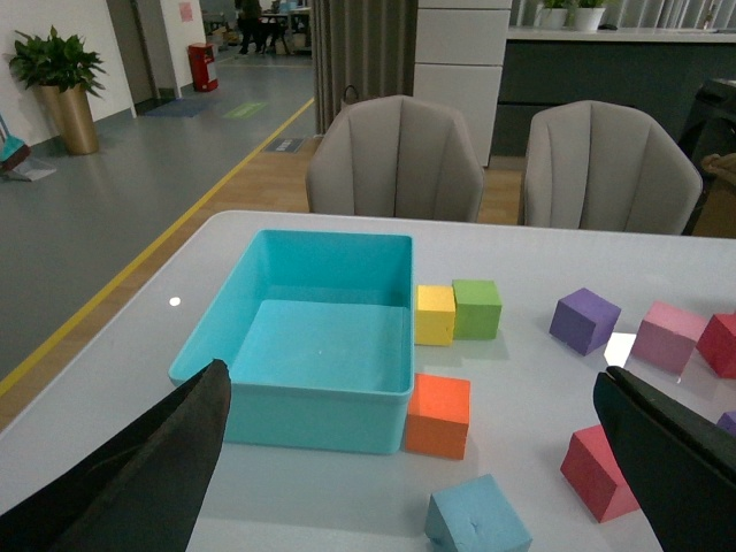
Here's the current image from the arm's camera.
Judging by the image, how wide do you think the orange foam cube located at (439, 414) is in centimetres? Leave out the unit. 5.9
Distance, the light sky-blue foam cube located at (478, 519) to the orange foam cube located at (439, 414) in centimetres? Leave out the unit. 10.8
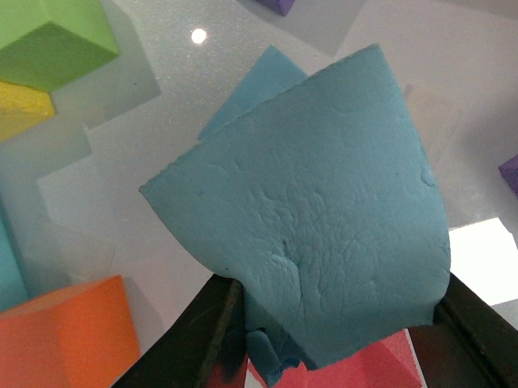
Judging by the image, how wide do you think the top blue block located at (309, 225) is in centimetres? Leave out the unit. 4.9
